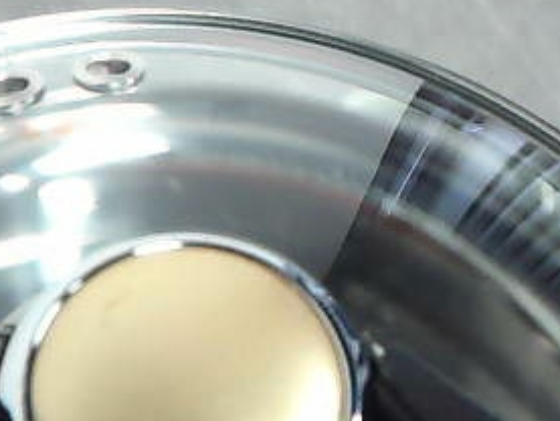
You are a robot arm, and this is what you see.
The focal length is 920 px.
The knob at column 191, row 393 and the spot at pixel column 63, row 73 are 10 cm apart.
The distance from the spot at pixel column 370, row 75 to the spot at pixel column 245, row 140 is 3 cm.
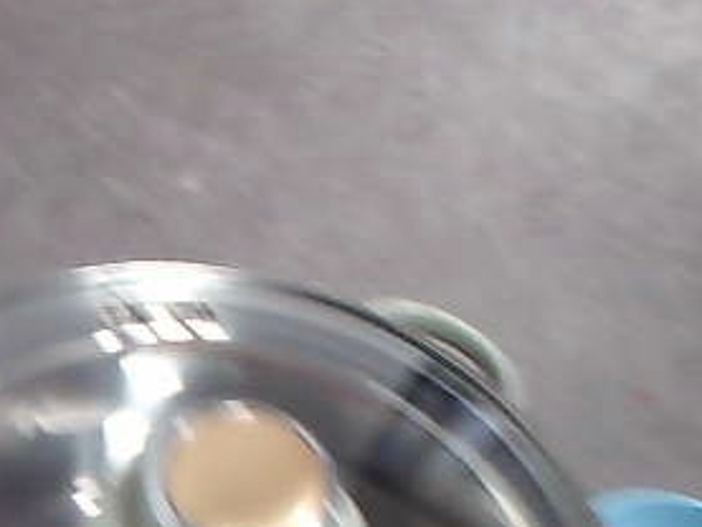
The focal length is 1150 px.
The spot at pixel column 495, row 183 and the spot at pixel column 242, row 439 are 44 cm apart.
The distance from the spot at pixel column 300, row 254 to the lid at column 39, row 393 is 26 cm.
